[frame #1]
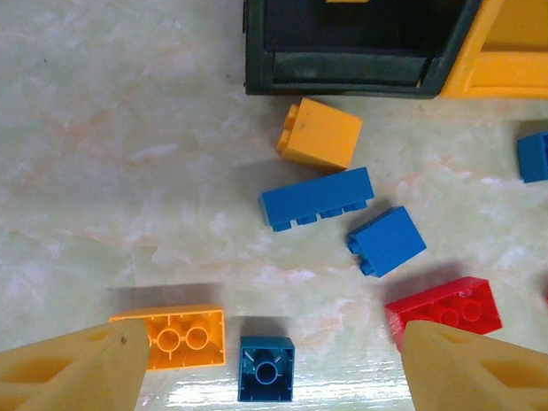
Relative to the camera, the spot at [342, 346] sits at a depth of 9.0 in.
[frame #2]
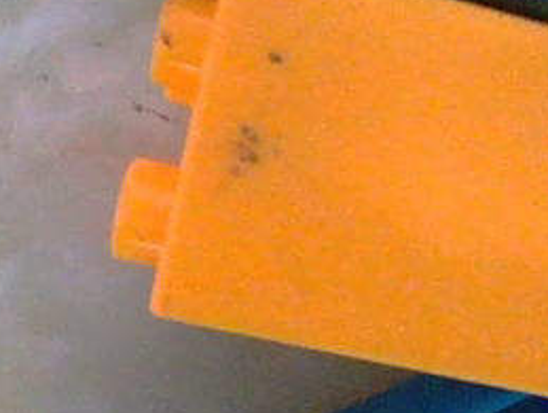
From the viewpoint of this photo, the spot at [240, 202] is 2.7 in away.
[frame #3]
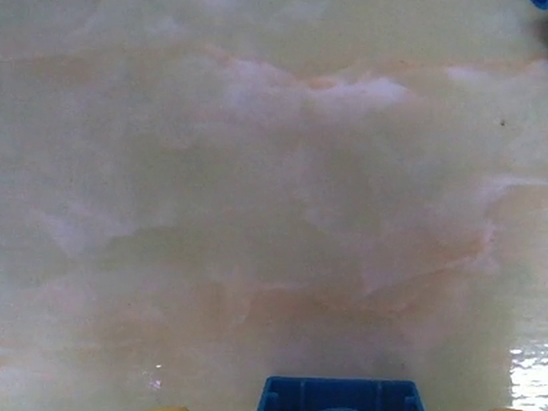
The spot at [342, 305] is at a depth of 4.2 in.
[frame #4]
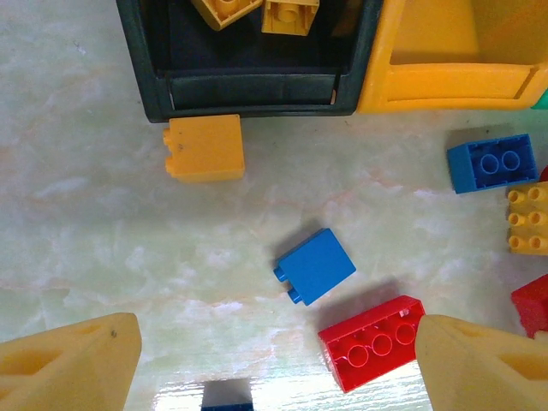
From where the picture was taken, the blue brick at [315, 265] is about 8.0 in away.
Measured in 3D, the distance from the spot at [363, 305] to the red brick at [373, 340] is 1.1 in.
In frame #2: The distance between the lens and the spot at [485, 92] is 2.8 in.
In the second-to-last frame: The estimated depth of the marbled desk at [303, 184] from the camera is 4.2 in.
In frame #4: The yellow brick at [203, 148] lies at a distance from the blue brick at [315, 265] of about 3.7 in.
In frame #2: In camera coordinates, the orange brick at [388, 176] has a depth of 2.7 in.
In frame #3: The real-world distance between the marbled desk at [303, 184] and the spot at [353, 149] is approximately 0.5 in.
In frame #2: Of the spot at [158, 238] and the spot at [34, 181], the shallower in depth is the spot at [158, 238].
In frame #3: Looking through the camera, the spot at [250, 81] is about 4.1 in away.
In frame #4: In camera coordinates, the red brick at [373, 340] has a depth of 7.7 in.
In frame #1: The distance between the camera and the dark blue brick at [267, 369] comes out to 8.2 in.
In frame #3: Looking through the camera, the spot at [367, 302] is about 4.2 in away.
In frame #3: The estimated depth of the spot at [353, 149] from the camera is 4.1 in.
